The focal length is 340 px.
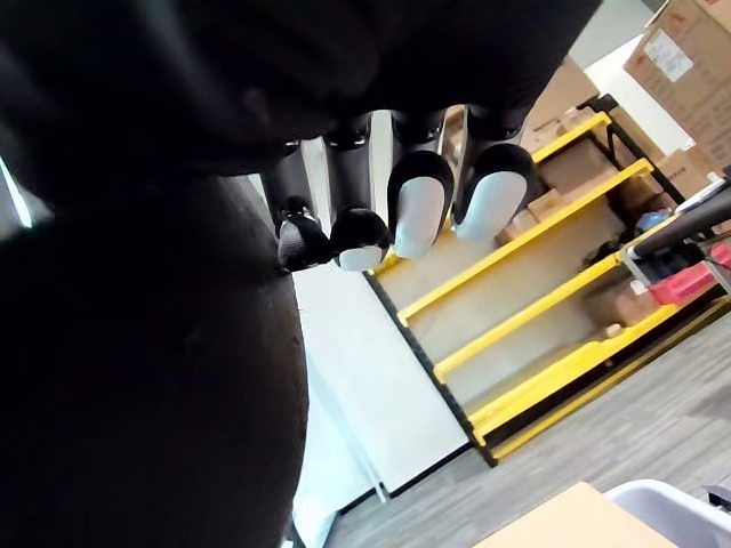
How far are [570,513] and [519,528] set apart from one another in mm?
67

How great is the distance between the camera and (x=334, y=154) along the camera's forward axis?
0.100 metres

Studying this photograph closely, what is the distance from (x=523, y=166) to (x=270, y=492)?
0.332ft

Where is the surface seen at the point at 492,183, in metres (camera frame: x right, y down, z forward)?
(0.036, -0.027, 0.092)

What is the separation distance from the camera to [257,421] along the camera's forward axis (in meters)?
0.070

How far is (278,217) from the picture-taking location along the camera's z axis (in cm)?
11.0

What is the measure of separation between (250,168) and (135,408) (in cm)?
5.1

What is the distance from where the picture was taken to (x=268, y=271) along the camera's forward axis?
8.5 centimetres

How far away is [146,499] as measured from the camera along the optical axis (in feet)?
0.193

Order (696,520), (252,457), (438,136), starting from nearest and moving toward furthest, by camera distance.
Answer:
1. (252,457)
2. (438,136)
3. (696,520)

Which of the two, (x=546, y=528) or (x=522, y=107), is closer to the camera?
(x=522, y=107)

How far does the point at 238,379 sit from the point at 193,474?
19mm

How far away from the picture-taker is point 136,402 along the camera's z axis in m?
0.061

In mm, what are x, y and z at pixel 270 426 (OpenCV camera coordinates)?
(-18, 29, 73)

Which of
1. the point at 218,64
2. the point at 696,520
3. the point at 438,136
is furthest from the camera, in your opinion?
the point at 696,520

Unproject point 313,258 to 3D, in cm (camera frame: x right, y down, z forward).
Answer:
(-1.2, -0.8, 10.1)

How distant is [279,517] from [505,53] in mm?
110

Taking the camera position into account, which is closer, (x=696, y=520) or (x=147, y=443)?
(x=147, y=443)

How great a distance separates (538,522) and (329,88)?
1.679 feet

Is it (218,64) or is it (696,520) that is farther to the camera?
(696,520)

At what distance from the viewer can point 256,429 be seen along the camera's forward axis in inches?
2.74

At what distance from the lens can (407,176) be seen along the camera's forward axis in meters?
0.095

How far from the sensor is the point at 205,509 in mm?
66
